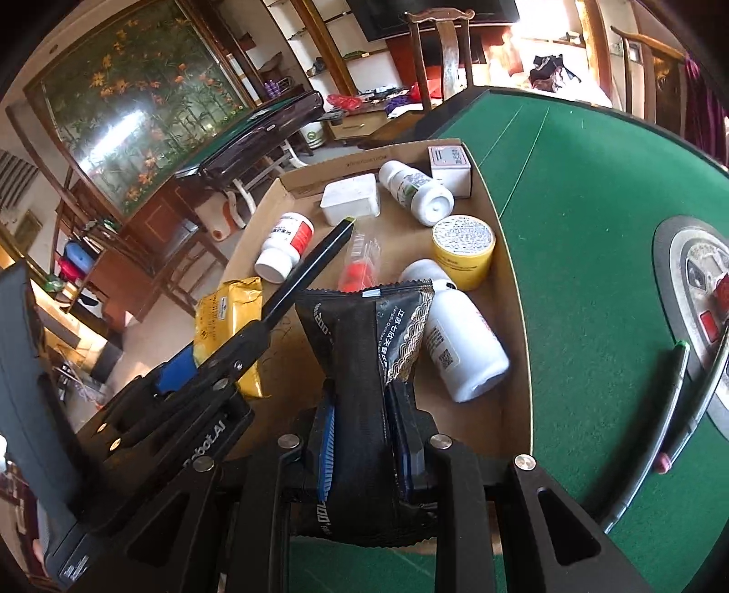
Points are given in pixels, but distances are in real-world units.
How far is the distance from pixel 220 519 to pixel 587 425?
0.171 metres

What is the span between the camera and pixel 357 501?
73 mm

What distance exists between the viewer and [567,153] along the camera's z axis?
0.223m

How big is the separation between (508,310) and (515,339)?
0.020 m

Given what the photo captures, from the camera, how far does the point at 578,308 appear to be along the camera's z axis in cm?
14.2

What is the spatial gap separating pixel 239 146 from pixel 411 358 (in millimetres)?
1496

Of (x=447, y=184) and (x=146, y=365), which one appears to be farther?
(x=146, y=365)

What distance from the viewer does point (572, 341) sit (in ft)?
0.442

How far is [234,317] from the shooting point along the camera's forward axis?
147mm

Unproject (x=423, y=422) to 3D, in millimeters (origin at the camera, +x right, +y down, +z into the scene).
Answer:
(22, 36, 89)

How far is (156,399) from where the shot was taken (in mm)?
135

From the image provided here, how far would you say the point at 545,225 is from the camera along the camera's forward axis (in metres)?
0.186

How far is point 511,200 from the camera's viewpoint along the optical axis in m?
0.212

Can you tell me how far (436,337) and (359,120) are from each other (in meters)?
2.492

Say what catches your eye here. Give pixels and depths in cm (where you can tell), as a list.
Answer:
- black pouch (360, 356): 10.9 cm
- black marker (319, 260): 21.2 cm
- table (592, 192)
- yellow tin (464, 247): 15.3 cm

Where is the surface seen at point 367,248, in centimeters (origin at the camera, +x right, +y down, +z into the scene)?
(0.5, -4.8, 19.5)

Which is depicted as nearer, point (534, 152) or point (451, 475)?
point (451, 475)

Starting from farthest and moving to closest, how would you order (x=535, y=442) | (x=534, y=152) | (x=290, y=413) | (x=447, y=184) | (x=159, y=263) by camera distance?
(x=159, y=263), (x=534, y=152), (x=447, y=184), (x=290, y=413), (x=535, y=442)
